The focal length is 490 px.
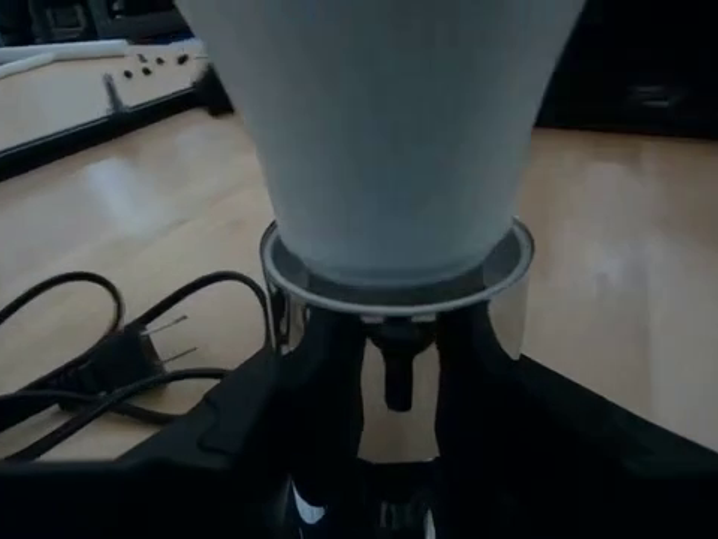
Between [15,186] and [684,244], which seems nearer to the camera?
[684,244]

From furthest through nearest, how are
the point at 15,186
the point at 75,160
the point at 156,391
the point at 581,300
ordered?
the point at 75,160 > the point at 15,186 > the point at 581,300 > the point at 156,391

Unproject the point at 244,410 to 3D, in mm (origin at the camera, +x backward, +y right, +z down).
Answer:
(-70, -17, 21)

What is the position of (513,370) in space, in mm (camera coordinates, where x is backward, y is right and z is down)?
(-86, 27, 18)

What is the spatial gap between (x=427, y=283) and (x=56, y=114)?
63.4 cm

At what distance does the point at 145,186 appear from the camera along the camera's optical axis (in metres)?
0.362

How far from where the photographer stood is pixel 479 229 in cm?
7.4

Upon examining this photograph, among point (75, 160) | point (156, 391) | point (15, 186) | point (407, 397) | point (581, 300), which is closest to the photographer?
point (407, 397)

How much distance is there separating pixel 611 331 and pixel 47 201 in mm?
371

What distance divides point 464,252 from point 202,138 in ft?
1.415

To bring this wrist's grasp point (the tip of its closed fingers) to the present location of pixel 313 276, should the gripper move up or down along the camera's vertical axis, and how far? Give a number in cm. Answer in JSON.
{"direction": "up", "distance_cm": 1.9}

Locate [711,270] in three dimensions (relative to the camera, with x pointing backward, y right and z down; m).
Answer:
(-0.234, 0.167, 0.000)

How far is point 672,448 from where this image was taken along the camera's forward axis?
0.061 m

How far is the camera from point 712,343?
19.0 cm

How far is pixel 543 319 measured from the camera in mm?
207

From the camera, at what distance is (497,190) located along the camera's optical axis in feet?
0.230

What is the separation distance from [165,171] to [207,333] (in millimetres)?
227

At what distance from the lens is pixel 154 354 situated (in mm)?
189

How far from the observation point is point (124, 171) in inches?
15.54

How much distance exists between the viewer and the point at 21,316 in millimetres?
224

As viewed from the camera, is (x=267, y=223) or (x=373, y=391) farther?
(x=267, y=223)

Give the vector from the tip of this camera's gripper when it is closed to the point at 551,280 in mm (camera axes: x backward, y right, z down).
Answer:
(-121, 84, -15)

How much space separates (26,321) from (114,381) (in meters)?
0.081

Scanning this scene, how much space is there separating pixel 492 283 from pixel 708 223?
259mm

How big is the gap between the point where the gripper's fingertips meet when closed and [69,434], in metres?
0.119

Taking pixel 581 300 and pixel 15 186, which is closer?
pixel 581 300

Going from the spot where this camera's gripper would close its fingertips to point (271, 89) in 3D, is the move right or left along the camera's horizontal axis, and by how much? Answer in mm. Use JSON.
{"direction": "left", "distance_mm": 17}
